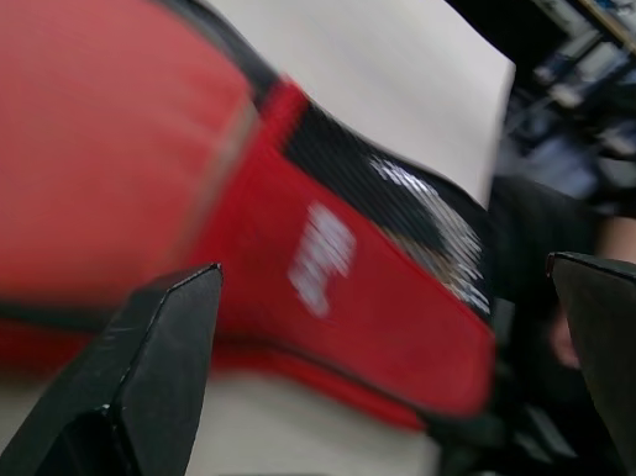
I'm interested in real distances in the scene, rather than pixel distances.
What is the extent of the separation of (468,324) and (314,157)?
0.304 feet

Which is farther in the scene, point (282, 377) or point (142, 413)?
point (282, 377)

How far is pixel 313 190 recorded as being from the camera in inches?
7.30

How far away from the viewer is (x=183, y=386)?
0.265ft

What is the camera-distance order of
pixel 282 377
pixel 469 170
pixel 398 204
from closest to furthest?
pixel 282 377 → pixel 398 204 → pixel 469 170

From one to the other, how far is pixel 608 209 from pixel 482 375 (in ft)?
2.601

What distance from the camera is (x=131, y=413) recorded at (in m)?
0.062

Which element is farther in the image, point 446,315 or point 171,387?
point 446,315

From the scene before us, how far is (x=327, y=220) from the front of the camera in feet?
0.596

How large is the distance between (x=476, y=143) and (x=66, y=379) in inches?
13.27

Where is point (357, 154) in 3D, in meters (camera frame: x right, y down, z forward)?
(0.018, -0.038, 0.220)

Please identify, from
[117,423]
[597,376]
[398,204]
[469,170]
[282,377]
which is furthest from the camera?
[469,170]

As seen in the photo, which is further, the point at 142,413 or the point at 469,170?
the point at 469,170

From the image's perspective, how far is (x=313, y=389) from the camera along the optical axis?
0.498 ft

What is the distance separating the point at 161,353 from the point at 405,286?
0.417ft

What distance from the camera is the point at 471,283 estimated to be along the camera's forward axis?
21.5cm

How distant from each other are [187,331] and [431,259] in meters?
0.144

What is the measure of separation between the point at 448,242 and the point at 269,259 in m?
0.102

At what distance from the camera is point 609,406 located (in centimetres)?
8.4

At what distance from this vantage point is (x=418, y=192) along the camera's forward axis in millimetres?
231

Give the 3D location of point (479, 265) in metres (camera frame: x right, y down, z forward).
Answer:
(0.076, 0.013, 0.227)

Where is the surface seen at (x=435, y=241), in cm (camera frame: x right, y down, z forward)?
(5.3, 0.1, 21.8)

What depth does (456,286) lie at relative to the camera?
20.8 cm
